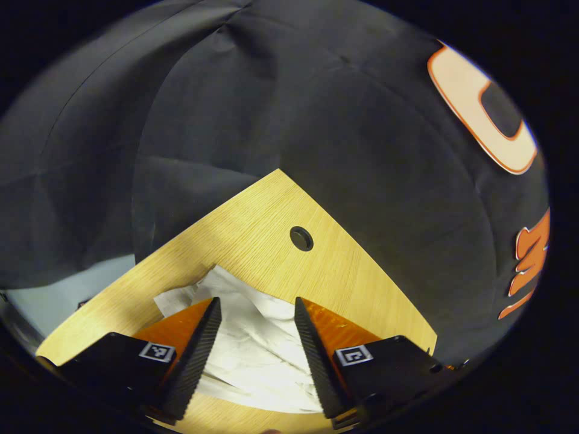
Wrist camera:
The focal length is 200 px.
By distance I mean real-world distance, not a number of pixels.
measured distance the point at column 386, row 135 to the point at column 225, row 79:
324 mm
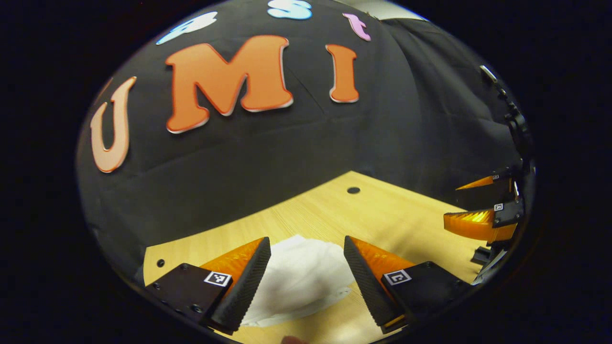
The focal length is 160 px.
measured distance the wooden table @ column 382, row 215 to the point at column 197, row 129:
601 mm
